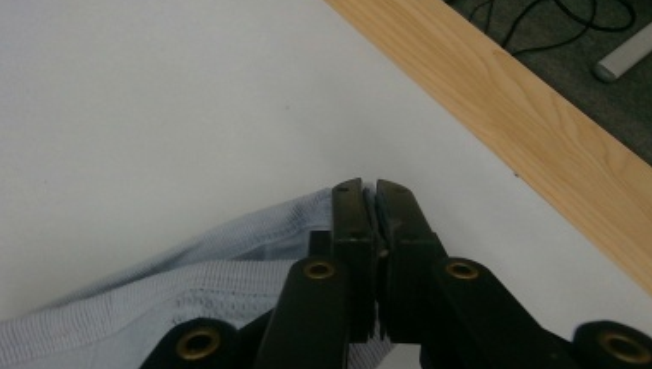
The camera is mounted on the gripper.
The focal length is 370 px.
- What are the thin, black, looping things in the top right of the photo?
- Cables
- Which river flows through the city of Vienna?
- The Danube
- From this vantage point, how far off is the wooden strip at 534,134? I need it in cm. Roughly is fine. Answer in a sentence.
- In camera coordinates, the wooden strip at 534,134 has a depth of 27 centimeters.
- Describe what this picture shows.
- A black robotic gripper pinches a light blue ribbed fabric item over a white surface with a wooden edge, with dark cables on the floor beyond.
- Tell me if the point at 225,110 is farther away than the point at 141,313.
- Yep.
